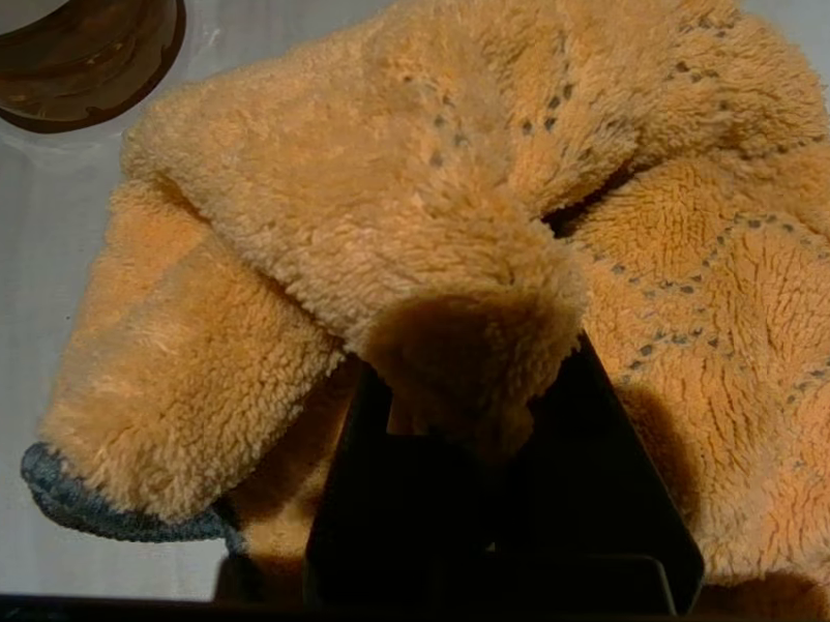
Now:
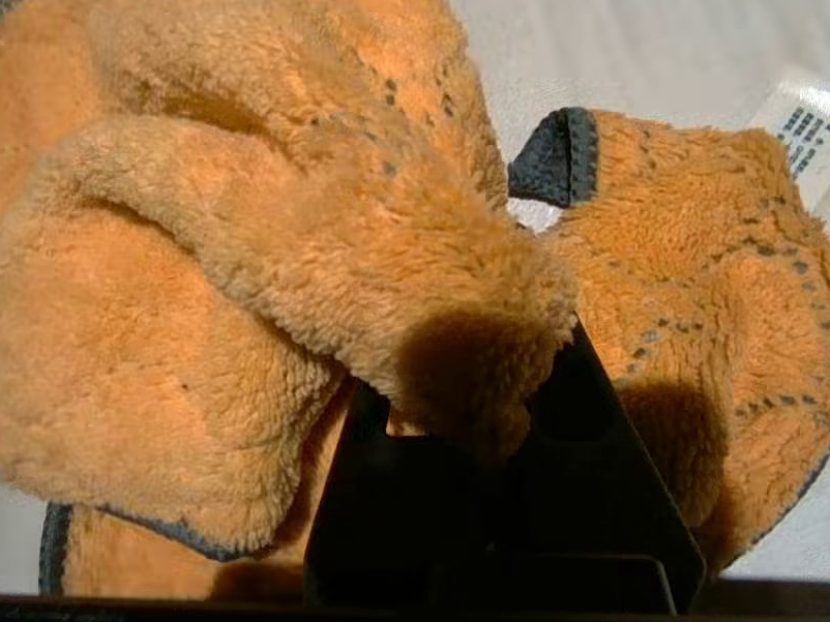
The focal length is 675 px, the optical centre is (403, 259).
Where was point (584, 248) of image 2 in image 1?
moved
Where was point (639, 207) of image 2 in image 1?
moved
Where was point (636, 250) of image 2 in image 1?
moved
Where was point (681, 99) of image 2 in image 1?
out of view
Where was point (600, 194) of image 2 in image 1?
moved
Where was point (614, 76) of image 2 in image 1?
out of view
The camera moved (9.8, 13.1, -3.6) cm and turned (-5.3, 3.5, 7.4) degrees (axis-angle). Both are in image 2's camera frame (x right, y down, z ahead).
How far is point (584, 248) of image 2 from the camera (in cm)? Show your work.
In image 1: it moved, so can't triangulate
Depth by eye ≈ 11.6 cm
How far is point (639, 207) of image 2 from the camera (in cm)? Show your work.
In image 1: it moved, so can't triangulate
Depth by eye ≈ 11.7 cm
